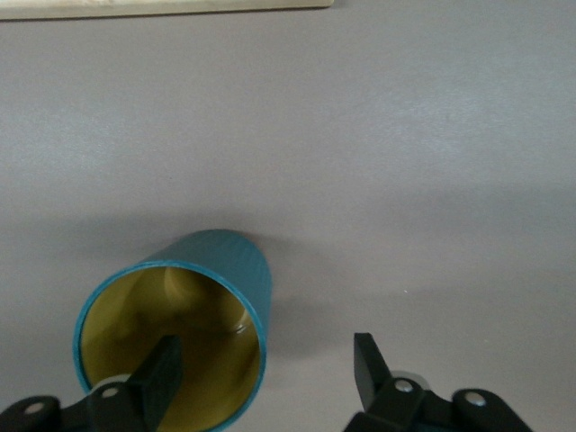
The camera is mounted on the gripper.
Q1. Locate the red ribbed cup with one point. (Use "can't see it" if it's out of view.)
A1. can't see it

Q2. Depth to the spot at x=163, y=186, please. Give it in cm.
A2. Around 22.5 cm.

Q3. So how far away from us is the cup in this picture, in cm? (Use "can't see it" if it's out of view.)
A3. Around 15.0 cm.

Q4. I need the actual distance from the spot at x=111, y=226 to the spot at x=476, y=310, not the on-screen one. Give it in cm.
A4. Around 25.1 cm.

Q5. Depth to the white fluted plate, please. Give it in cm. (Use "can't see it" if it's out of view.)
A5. can't see it

